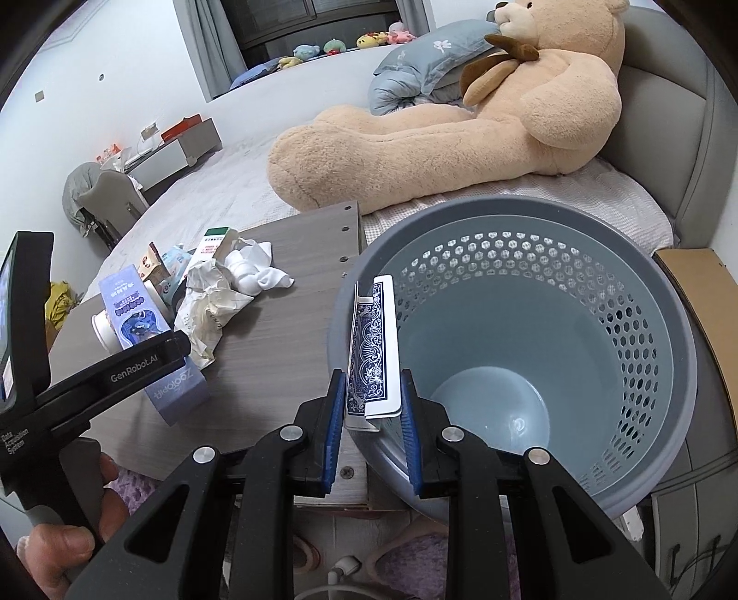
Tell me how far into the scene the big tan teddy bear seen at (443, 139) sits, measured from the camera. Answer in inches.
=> 16.6in.
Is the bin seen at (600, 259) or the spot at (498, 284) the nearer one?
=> The bin seen at (600, 259).
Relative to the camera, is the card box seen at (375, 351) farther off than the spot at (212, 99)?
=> No.
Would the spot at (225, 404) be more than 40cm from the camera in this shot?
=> No.
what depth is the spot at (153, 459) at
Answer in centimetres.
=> 15.5cm.
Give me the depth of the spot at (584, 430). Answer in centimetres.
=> 21.6cm.
